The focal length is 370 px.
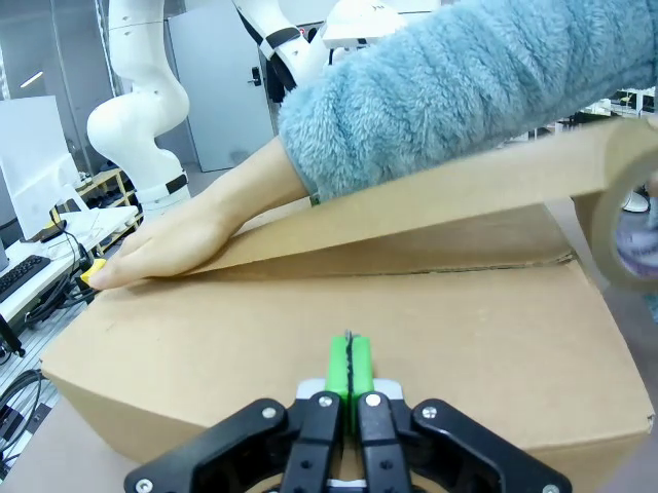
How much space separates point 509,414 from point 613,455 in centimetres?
5.6

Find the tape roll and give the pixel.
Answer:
(621,222)

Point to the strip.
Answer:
(452, 195)

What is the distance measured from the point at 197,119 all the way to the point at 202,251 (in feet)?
13.499

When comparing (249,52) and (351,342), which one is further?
(249,52)

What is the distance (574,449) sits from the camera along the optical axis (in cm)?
10.4

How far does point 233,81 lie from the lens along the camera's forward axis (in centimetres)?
352.3

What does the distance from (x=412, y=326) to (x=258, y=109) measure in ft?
12.925

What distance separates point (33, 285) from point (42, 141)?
495 millimetres

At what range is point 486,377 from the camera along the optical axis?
0.136 m

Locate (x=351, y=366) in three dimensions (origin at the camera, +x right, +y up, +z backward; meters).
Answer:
(0.008, -0.042, -0.135)

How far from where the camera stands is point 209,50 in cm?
334.7

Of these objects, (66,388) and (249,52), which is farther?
(249,52)

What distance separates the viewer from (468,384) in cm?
13.5

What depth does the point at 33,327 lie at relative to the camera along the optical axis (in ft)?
2.136

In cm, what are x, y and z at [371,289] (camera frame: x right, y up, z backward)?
(2.4, -1.9, -20.2)

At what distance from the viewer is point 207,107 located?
12.138 feet

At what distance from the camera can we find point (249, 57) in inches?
132.60

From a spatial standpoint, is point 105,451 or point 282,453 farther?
point 105,451
